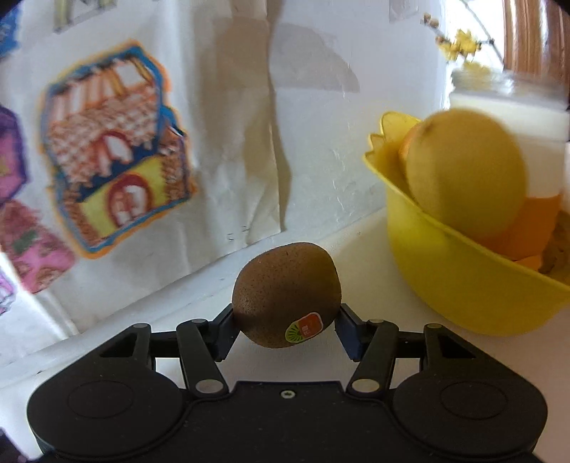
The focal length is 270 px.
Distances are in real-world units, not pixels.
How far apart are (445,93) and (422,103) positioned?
36mm

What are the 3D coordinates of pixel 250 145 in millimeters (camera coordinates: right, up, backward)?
(-23, 62, -155)

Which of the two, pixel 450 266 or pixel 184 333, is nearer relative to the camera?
pixel 184 333

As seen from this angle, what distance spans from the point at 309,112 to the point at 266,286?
12.4 cm

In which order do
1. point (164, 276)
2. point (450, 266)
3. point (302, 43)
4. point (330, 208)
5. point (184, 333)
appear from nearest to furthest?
1. point (184, 333)
2. point (450, 266)
3. point (302, 43)
4. point (164, 276)
5. point (330, 208)

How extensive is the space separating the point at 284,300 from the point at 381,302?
0.10 m

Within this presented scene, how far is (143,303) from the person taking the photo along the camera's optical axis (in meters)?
0.17

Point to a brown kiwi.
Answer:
(285, 285)

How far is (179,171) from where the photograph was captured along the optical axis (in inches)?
5.36

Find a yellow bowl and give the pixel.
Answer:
(463, 278)

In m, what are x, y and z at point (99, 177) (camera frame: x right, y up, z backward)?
(-0.098, 0.036, -0.110)

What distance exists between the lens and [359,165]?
0.697 ft

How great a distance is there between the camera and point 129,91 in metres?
0.10

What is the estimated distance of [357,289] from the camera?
7.63 inches

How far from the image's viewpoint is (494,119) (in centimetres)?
7.4

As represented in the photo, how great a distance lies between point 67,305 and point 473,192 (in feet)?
0.74

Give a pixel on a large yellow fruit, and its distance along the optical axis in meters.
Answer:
[467, 171], 0.076 meters

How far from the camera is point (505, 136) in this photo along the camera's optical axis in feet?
0.23

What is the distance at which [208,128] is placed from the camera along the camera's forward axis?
133mm

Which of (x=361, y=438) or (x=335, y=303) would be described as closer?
(x=361, y=438)
